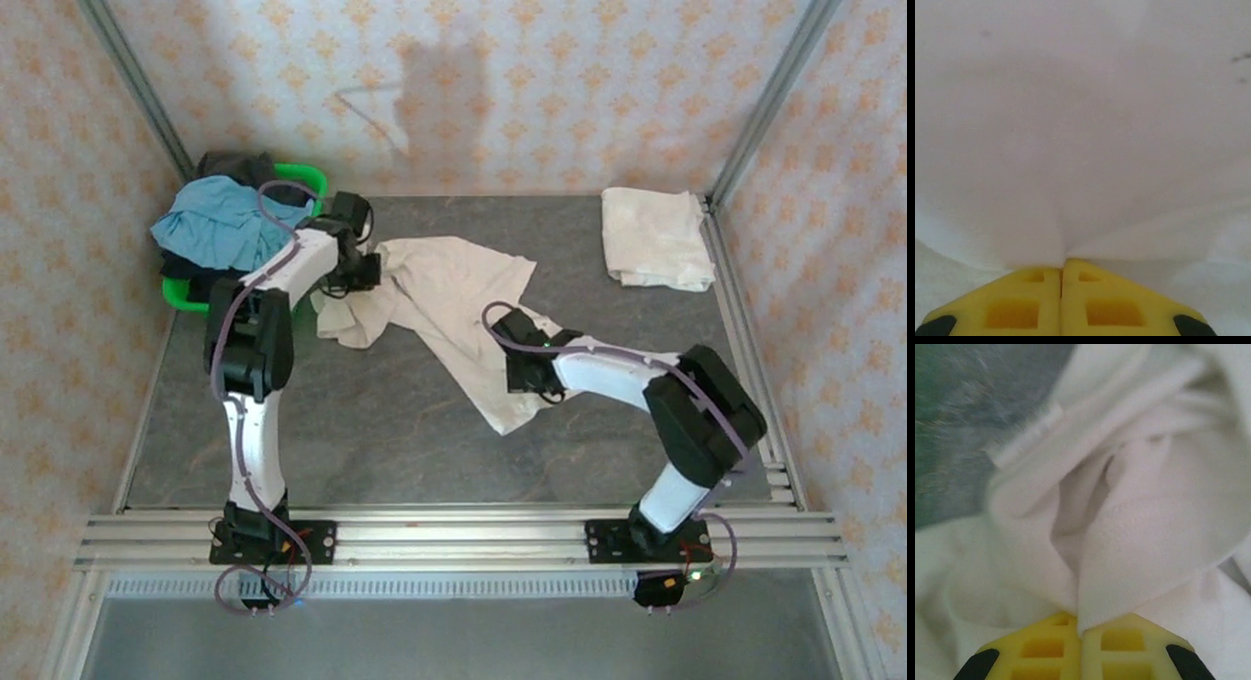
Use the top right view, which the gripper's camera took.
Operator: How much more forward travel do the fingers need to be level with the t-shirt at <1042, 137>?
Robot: 2.5 centimeters
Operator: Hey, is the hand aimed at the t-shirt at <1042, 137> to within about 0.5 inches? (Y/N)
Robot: N
